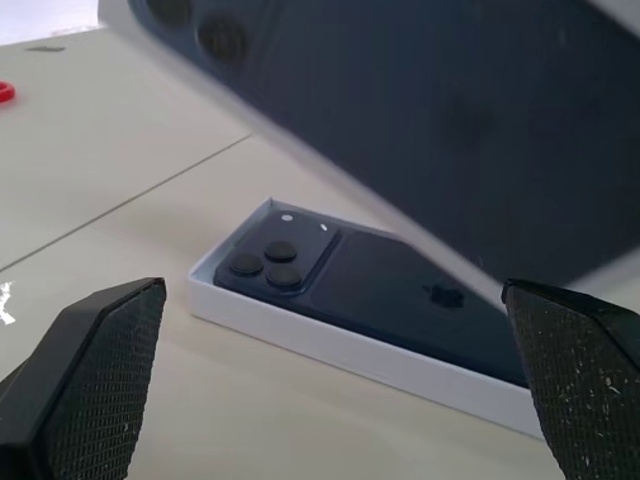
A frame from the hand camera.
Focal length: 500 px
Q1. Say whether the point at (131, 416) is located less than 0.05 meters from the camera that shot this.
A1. No.

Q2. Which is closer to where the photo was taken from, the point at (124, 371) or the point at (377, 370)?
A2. The point at (124, 371).

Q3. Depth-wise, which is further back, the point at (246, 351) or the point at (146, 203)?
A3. The point at (146, 203).

